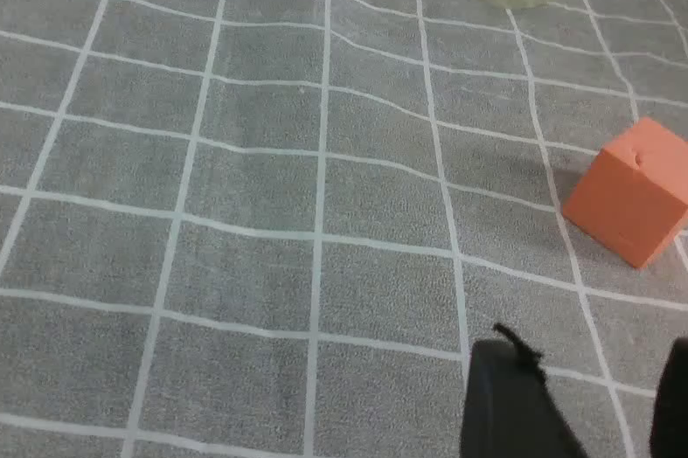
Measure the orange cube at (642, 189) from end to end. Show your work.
Physical size ≈ 4.7 cm
Opposite edges: (603, 246), (679, 138)
Size in pixels = √((679 - 603)² + (246 - 138)²) = 132 px
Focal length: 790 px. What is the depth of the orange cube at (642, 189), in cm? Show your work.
Depth = focal length · physical size / size in pixels = 790 · 4.7 / 132 = 28.1 cm
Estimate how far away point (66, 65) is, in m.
0.298
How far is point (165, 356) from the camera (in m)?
0.222
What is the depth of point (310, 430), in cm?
21.6
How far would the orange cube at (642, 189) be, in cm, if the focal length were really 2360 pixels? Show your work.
Depth = focal length · physical size / size in pixels = 2360 · 4.7 / 132 = 84.0 cm
